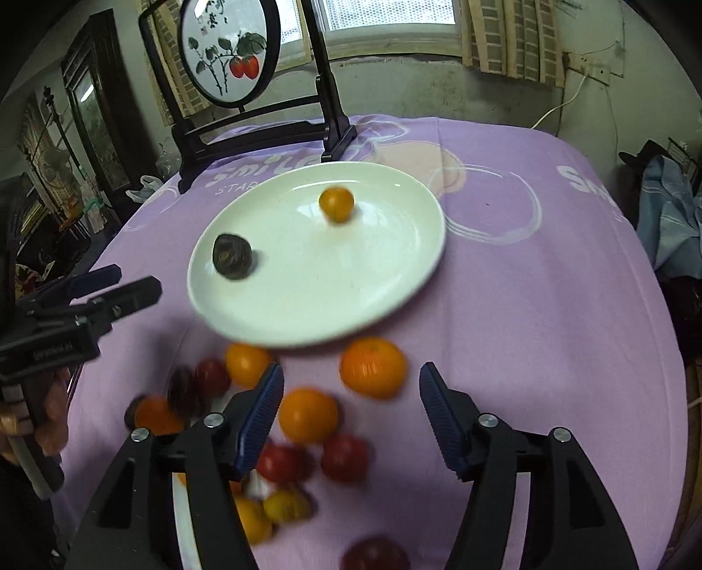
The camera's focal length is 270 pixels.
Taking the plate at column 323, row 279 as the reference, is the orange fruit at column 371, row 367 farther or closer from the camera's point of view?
closer

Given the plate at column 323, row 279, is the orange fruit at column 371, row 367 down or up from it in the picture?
down

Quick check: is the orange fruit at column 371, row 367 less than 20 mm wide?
no

